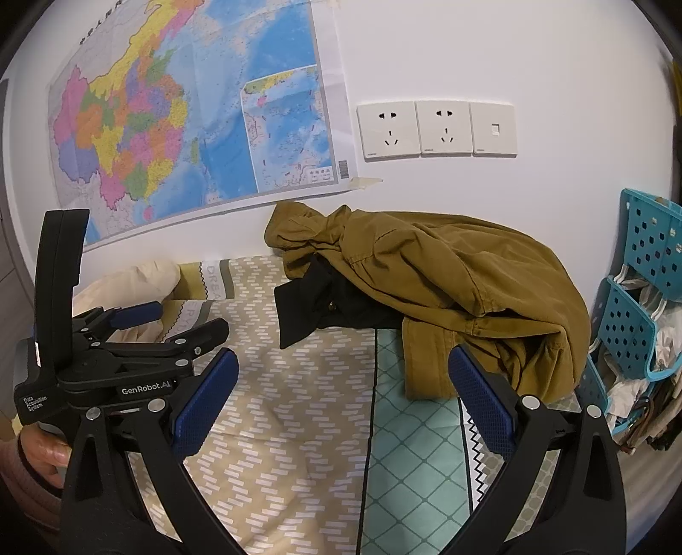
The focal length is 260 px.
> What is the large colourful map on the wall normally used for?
It is used to show where places are.
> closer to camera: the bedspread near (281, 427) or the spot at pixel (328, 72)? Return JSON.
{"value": "bedspread near (281, 427)"}
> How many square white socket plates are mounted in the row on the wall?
Three
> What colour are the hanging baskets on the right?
Teal blue
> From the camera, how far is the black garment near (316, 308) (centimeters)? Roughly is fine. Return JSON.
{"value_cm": 33}
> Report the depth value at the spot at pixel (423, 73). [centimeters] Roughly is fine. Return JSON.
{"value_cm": 29}
